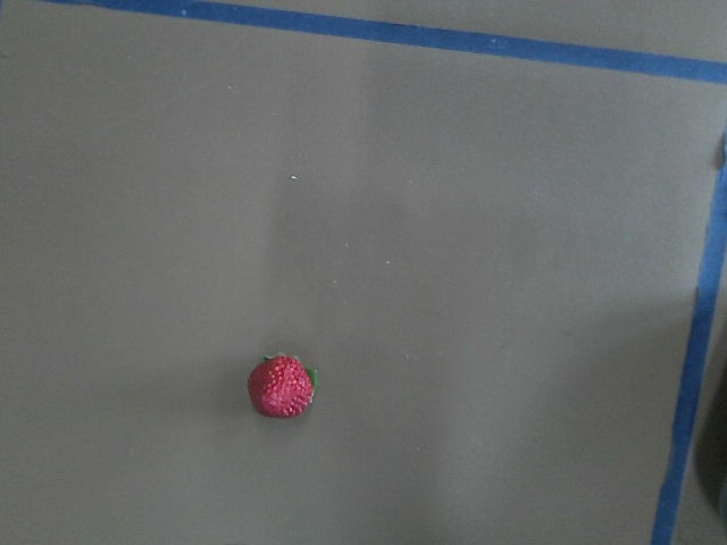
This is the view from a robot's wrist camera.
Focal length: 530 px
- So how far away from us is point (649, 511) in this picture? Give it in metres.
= 0.263
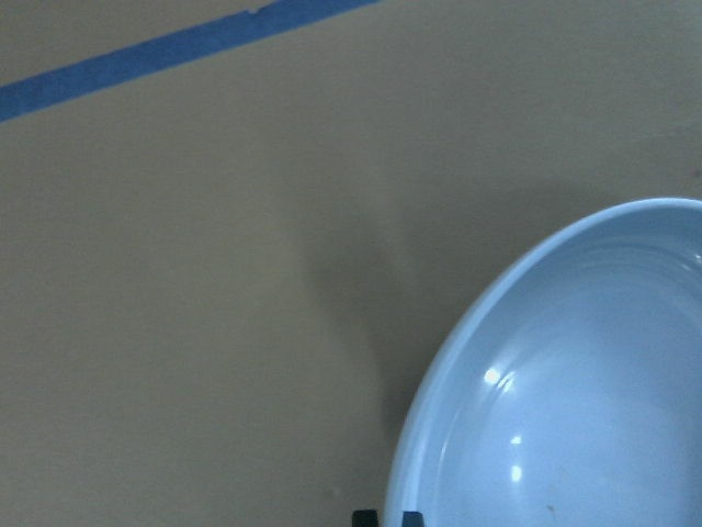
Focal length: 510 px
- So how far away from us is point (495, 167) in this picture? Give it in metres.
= 0.183
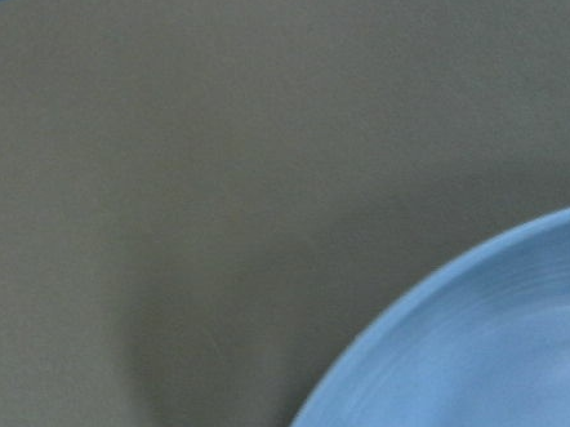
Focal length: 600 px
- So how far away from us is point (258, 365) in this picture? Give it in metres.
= 0.153
